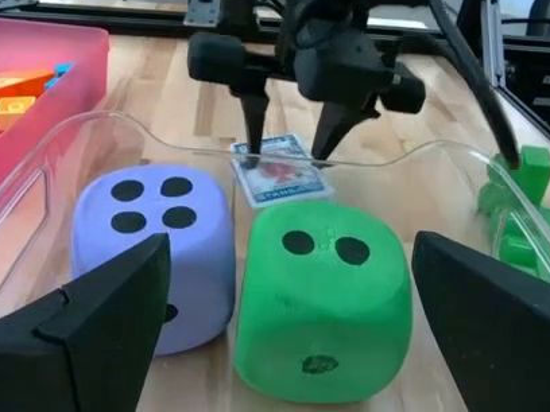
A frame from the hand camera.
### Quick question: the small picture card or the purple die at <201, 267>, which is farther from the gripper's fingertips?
small picture card

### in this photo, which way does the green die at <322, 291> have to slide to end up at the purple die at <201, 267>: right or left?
left

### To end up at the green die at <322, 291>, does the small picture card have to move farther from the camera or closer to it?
closer

